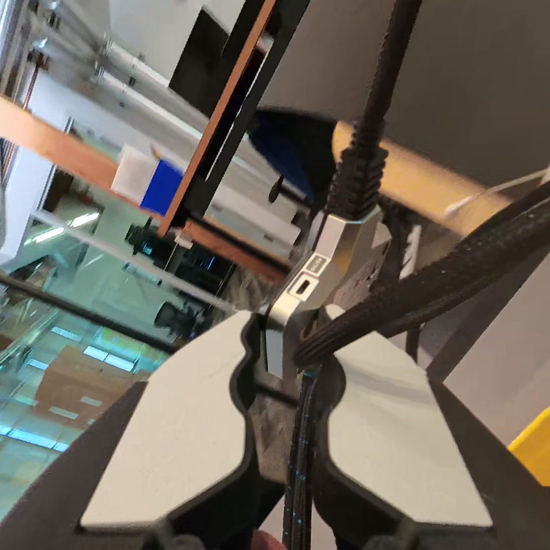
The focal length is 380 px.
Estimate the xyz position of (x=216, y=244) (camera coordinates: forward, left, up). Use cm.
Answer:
(275.7, 40.8, 18.8)

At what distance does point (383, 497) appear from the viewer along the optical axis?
59 mm

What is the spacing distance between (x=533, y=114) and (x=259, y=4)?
4.919 feet

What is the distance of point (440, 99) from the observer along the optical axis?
400 mm

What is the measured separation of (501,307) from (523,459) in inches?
10.50

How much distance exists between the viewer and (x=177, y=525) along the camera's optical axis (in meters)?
0.057

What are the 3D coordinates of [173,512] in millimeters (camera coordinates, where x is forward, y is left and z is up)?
(58, 17, -40)

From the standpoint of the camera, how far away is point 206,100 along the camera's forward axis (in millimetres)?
1774

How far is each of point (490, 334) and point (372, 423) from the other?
20.42 inches

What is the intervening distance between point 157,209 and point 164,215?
3.5 cm

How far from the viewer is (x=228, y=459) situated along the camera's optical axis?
68 millimetres

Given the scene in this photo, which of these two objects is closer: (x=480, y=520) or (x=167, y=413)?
(x=480, y=520)

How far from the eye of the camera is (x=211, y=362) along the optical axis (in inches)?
3.83

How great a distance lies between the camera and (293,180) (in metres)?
2.331

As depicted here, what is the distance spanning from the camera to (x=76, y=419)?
3.470 meters

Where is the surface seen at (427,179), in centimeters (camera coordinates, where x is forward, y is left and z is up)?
(39.2, -15.1, 9.0)

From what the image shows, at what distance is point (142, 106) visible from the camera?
4163 mm

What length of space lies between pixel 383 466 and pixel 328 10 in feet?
2.030

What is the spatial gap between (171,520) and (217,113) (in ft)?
5.403
